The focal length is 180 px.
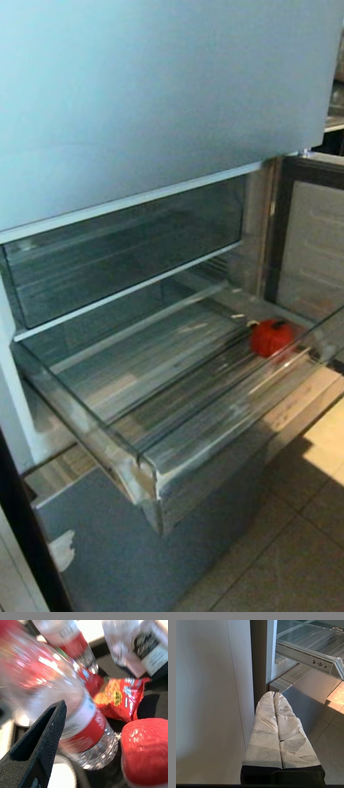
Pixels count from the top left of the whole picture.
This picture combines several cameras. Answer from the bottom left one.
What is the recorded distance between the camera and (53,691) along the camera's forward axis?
0.166m

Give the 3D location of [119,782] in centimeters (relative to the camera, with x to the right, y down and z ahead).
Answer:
(4.7, 10.3, 23.2)

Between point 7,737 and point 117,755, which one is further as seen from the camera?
point 7,737

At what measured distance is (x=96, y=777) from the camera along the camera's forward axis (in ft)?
0.825

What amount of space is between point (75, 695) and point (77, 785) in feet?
0.467

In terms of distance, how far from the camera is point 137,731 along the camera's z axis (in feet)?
0.637

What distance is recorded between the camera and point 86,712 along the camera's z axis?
0.194 meters

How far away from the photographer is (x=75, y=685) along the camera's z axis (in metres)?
0.183

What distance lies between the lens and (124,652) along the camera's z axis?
0.317 m

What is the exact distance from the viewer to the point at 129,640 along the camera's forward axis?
1.000 feet

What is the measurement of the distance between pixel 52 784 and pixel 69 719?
0.143 m

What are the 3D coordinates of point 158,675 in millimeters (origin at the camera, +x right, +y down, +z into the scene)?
(130, -50, 305)

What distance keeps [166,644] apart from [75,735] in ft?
0.748

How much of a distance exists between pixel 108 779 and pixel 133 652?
210 mm

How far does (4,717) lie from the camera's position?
44.8 cm
